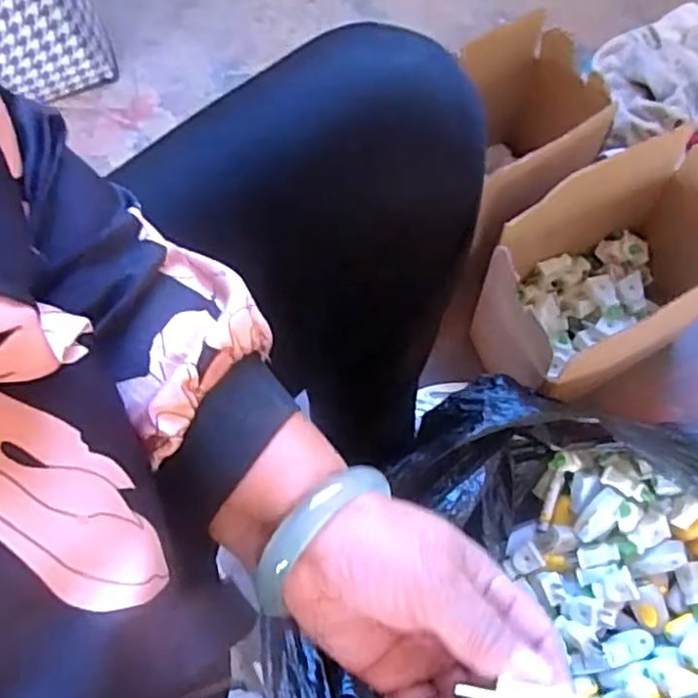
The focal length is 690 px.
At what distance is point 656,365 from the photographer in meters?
0.80

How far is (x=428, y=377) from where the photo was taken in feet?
2.52

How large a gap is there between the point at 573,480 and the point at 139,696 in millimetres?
571

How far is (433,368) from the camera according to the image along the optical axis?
0.77 metres

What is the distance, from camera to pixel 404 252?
451 millimetres

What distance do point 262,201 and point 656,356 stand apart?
56.6 centimetres

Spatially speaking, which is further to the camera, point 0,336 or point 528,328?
point 528,328

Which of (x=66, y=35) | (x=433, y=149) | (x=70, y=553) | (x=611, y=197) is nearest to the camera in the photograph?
(x=70, y=553)

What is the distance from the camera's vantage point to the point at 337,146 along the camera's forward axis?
1.388 feet

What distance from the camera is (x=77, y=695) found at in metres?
0.19

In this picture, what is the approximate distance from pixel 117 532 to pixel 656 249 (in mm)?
749

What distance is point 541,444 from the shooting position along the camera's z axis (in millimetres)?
693

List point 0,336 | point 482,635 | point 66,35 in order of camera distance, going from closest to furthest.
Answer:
point 0,336 → point 482,635 → point 66,35

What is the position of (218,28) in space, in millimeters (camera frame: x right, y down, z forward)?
(-175, -433, 1040)

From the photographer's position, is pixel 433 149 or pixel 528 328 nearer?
pixel 433 149

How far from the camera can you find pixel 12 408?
209mm

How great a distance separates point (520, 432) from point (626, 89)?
0.47m

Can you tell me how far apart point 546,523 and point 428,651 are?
0.45 metres

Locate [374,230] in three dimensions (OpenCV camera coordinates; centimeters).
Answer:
(1.8, -7.1, 44.6)

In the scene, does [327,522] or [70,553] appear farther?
[327,522]

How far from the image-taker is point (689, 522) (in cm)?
64.5

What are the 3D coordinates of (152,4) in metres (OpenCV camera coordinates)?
(-0.256, -0.448, 1.011)

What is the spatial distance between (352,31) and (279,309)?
0.16m
